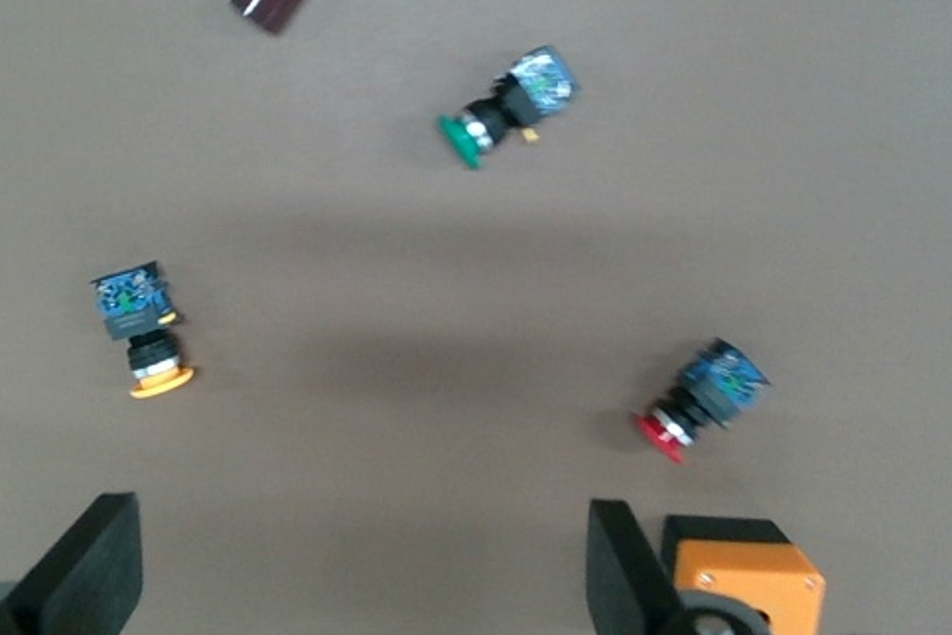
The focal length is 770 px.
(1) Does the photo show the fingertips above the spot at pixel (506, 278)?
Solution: no
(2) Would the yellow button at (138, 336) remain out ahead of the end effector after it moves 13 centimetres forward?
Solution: yes
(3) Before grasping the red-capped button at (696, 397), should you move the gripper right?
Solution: yes
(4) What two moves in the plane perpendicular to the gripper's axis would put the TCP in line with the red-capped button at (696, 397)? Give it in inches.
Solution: right: 7 inches / down: 3 inches
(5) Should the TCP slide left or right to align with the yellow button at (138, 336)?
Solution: left
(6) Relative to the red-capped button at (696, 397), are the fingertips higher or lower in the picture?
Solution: lower
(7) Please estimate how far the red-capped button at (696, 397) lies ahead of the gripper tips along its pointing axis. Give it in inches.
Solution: 12 inches
